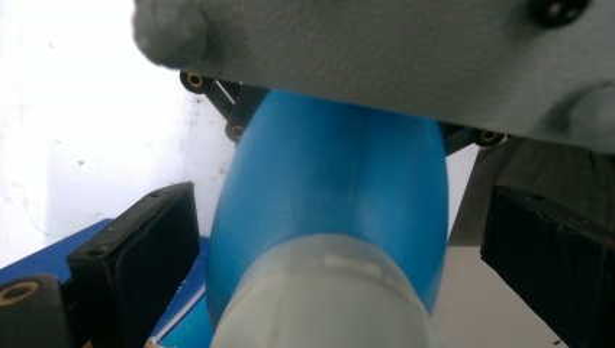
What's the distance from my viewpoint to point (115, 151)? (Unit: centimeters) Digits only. 33.7
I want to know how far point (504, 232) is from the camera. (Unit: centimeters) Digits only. 10.0
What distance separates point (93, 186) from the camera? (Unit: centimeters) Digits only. 34.6
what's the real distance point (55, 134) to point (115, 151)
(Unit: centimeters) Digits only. 6.6
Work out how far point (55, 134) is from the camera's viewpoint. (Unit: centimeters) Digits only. 33.4
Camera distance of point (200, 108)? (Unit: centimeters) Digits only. 32.4
